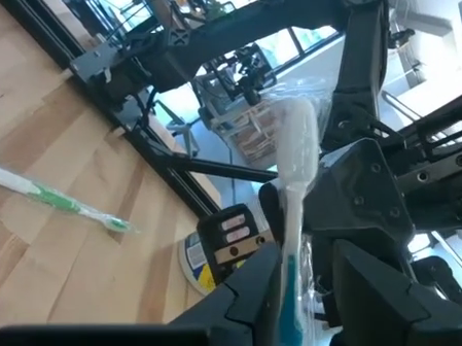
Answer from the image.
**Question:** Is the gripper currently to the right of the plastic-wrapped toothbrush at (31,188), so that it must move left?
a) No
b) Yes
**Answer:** b

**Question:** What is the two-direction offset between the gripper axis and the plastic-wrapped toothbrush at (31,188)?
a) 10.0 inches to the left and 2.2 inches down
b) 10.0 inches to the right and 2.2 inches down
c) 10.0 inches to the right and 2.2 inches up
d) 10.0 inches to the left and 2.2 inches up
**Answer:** a

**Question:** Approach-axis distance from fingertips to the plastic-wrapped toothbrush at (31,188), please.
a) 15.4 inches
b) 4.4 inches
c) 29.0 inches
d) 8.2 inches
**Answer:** d

